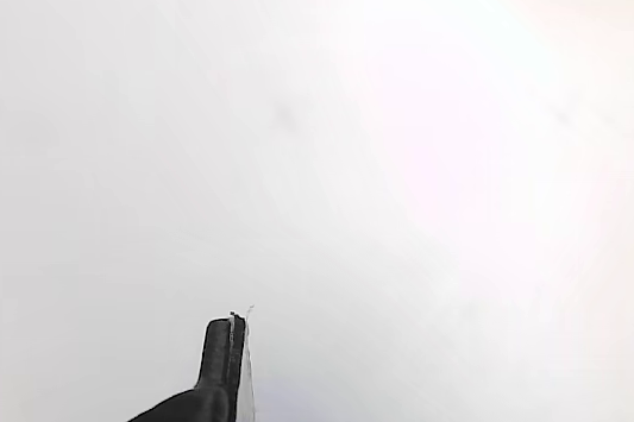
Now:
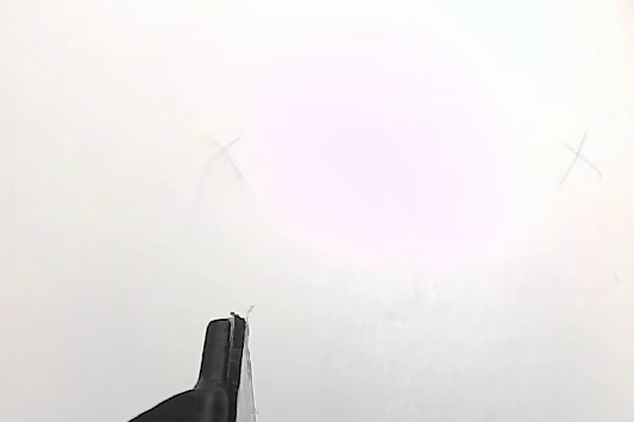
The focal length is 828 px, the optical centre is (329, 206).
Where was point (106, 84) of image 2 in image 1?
[495, 389]
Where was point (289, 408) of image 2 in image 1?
out of view
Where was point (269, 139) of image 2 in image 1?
out of view
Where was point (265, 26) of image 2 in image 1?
[621, 317]
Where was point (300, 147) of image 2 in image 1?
out of view
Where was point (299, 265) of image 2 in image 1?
out of view
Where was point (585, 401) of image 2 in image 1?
out of view
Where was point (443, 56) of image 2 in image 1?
out of view
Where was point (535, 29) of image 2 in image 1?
out of view
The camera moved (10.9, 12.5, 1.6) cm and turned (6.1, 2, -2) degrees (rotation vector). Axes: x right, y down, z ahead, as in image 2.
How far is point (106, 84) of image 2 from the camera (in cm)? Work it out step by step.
Match in image 1: (495, 389)
Lens distortion: too large to triangulate
Depth by eye ≈ 23.4 cm
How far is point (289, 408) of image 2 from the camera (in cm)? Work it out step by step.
Match in image 1: out of view, so can't triangulate
Depth by eye ≈ 20.4 cm
